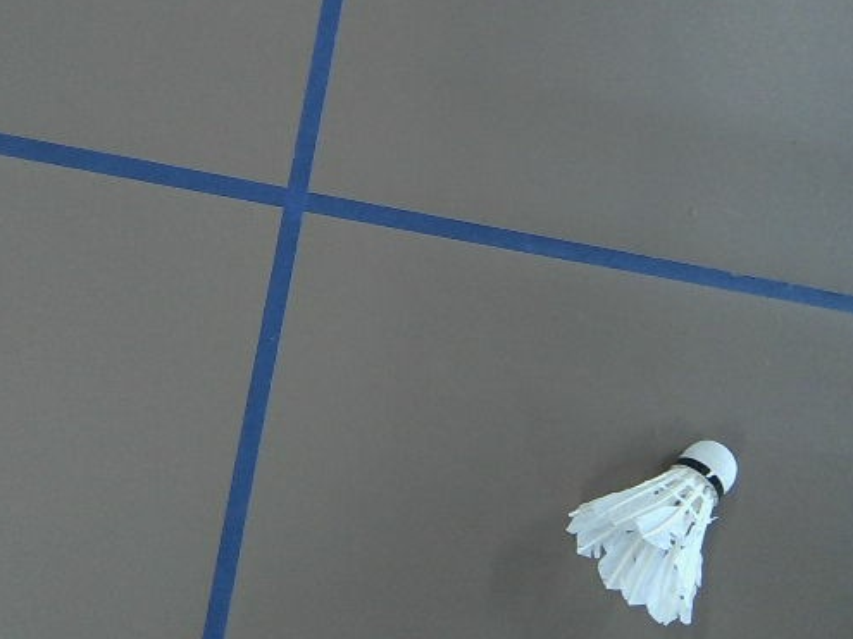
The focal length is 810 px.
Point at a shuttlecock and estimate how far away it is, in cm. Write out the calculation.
Location: (647, 529)
Endpoints: (589, 502), (703, 537)
Size in the image = √((703 - 589)² + (537 - 502)²) = 119 px
Physical size ≈ 5.3 cm
Distance = focal length · physical size / size in the image = 810 · 5.3 / 119 = 36.1 cm
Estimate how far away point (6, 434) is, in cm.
37.4
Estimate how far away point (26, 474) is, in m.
0.374
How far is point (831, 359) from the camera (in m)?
0.440
